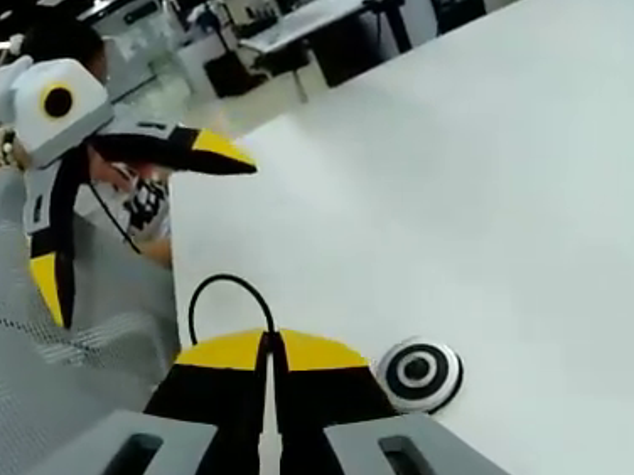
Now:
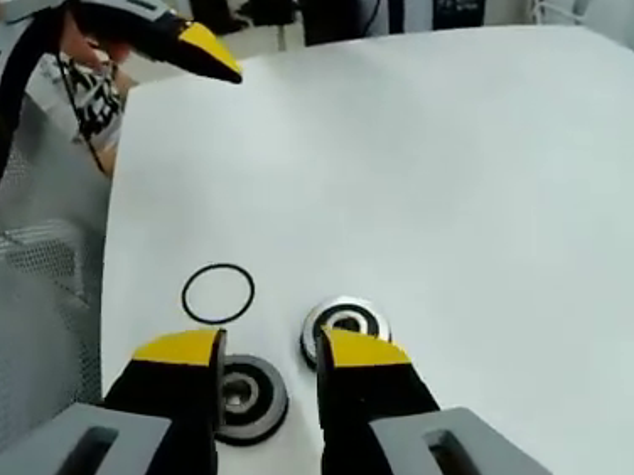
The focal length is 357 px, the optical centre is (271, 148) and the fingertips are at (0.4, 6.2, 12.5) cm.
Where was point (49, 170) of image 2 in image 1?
[110, 275]
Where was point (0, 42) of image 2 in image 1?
[39, 187]
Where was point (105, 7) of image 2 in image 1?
[120, 135]
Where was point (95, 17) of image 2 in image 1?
[114, 146]
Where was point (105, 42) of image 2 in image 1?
[130, 164]
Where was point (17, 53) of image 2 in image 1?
[56, 192]
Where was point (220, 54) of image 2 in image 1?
[232, 153]
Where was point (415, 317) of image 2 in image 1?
[479, 345]
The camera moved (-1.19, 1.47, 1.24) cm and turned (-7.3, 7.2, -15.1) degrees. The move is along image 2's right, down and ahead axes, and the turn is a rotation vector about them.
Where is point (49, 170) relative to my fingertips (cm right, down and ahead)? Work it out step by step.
Match in image 1: (110, 275)
Lens distortion: too large to triangulate
Estimated depth ~ 25.3 cm
Right of the camera ~ -18.3 cm
Down from the camera ~ 1.9 cm
Offset = (right, down, depth) - fingertips = (-18.3, 1.9, 25.3) - (0.4, 6.2, 12.5) = (-18.7, -4.3, 12.8) cm
Would closing now pinch that exact spot? no
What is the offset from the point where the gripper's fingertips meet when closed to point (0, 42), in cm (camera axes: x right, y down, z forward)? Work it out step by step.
Match in image 1: (39, 187)
Lens distortion: too large to triangulate
Estimated depth ~ 17.4 cm
Right of the camera ~ -17.5 cm
Down from the camera ~ -6.8 cm
Offset = (right, down, depth) - fingertips = (-17.5, -6.8, 17.4) - (0.4, 6.2, 12.5) = (-17.9, -13.0, 4.9) cm
Would closing now pinch that exact spot? no
